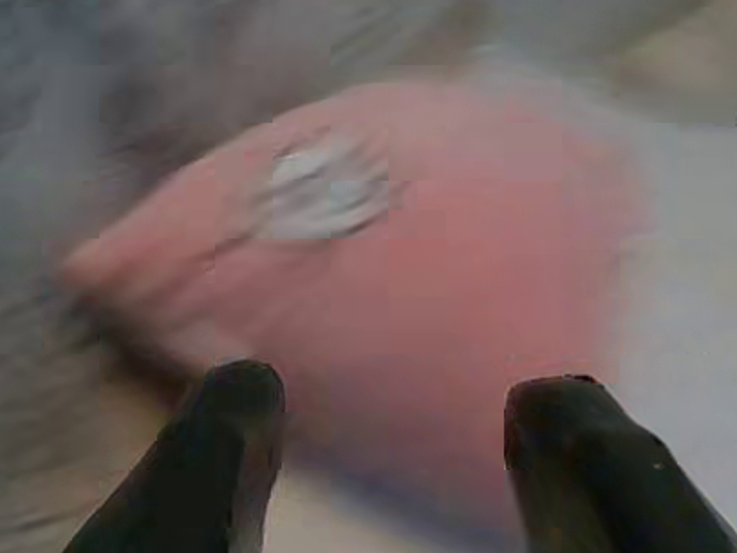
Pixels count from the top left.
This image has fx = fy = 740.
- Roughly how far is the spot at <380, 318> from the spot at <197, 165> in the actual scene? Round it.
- My estimate is 5 inches.
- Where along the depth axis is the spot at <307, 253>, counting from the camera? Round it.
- The depth is 12 inches.
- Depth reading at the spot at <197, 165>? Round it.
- About 14 inches from the camera.
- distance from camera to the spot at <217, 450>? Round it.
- 3 inches or so.
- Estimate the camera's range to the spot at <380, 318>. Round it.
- It's 12 inches away.
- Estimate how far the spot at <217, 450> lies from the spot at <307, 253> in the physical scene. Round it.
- Roughly 10 inches in a straight line.
